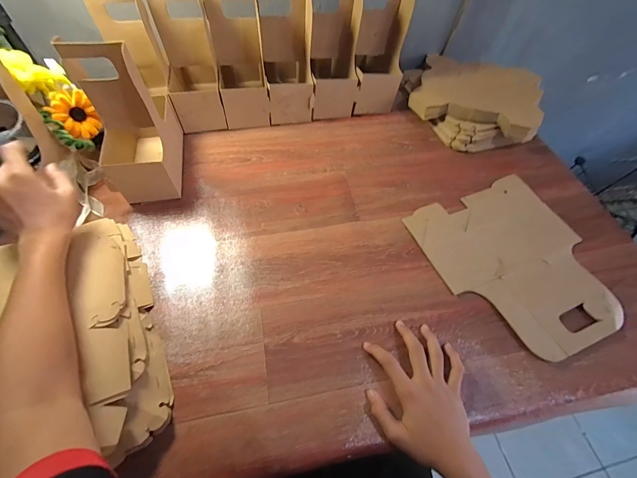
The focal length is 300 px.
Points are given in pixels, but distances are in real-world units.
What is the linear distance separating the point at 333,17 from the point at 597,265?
26.76 inches

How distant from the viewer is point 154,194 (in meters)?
0.530

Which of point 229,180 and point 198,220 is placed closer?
point 198,220

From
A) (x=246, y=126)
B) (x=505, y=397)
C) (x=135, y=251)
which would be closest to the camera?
(x=505, y=397)

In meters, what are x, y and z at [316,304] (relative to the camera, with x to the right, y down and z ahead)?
(-0.003, 0.099, 0.454)

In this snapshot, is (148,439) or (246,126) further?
(246,126)

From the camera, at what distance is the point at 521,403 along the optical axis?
387 mm

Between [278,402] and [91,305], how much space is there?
266 millimetres

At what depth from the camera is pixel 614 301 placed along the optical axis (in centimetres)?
44.6

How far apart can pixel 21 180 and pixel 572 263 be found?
800 mm

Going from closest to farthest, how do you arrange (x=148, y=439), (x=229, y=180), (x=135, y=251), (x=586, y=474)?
(x=148, y=439) < (x=135, y=251) < (x=229, y=180) < (x=586, y=474)

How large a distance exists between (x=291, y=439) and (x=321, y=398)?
5.7cm

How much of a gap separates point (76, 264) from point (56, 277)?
48 millimetres

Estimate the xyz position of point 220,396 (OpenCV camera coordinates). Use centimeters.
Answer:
(-12.7, 20.3, 38.5)

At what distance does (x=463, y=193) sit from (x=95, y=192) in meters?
0.692

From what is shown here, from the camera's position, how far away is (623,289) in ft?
1.631

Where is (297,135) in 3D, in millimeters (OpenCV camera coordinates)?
(-46, -229, 661)

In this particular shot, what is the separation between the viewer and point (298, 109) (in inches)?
25.77

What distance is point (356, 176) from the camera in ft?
1.966

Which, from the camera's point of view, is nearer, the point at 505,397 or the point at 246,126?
the point at 505,397

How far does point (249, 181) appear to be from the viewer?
0.584 m

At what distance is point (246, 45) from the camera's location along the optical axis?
0.637 m

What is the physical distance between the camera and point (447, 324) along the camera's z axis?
0.444 m
